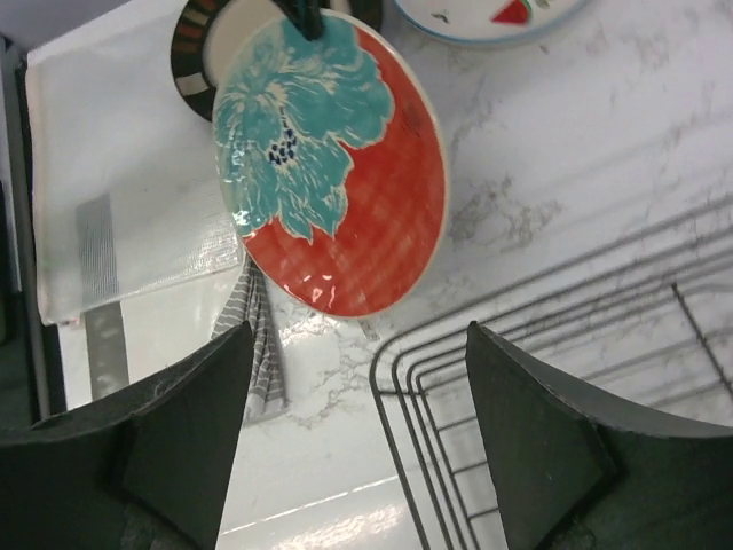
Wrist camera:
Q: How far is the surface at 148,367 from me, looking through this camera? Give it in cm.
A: Roughly 40 cm.
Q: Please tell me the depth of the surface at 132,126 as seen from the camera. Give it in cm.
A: About 47 cm from the camera.
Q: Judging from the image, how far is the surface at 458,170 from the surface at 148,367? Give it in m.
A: Somewhere around 0.33 m.
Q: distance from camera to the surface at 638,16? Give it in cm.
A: Around 39 cm.
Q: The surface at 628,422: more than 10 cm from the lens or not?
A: No.
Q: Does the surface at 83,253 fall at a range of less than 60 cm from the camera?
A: Yes.
